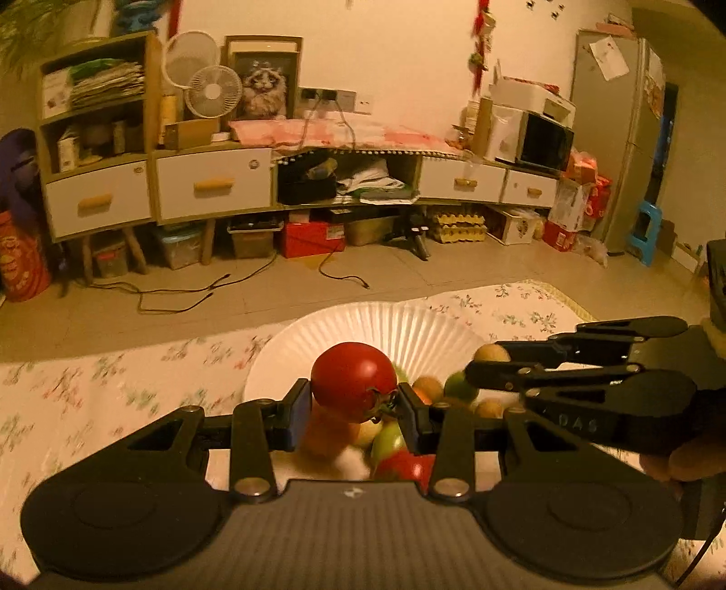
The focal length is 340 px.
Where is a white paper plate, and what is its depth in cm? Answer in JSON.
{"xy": [408, 322], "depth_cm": 30.5}
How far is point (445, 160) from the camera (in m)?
1.183
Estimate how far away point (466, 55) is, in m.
1.197
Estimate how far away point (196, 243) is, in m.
1.039
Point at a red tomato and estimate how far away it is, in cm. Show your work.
Pixel: (354, 381)
Opposite edges: (324, 406), (379, 350)
Size in pixels = √((379 − 324)² + (406 − 350)²) = 78 px
True size ≈ 3.5 cm
Depth = focal length × true size / size in pixels = 340 × 3.5 / 78 = 15.3 cm
